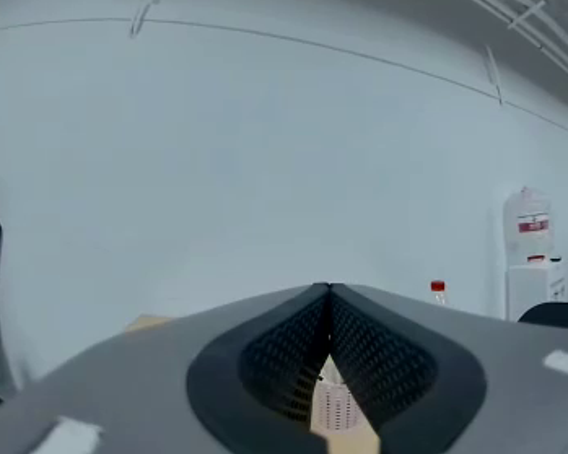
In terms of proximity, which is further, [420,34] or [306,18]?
[420,34]

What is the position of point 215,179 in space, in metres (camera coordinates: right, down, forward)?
(-0.275, -0.181, 0.964)

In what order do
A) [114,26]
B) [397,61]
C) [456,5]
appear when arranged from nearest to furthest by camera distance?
[114,26] → [397,61] → [456,5]

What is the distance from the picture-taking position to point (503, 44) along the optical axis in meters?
1.392

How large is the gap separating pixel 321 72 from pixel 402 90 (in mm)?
501

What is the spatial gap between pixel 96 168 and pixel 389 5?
2010mm

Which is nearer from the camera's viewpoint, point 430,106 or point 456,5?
point 430,106

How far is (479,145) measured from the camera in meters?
1.214

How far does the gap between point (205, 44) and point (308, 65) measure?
524 millimetres

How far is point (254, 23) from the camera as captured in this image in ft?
3.297

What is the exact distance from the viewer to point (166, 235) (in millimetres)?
928

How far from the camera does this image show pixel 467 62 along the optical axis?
125.7 centimetres

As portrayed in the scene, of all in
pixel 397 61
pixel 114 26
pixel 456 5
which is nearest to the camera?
pixel 114 26

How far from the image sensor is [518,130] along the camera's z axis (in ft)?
4.297

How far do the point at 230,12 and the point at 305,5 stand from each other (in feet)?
1.485

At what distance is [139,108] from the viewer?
915 millimetres

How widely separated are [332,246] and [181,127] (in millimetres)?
806

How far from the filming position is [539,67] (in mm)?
1515

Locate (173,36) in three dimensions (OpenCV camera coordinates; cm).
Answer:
(-58.4, -88.8, 93.8)

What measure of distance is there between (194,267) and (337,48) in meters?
1.286

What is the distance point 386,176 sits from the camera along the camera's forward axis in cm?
108.6

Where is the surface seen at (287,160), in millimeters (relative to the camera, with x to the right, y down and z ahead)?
(10, -280, 1011)

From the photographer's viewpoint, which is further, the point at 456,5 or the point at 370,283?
the point at 456,5
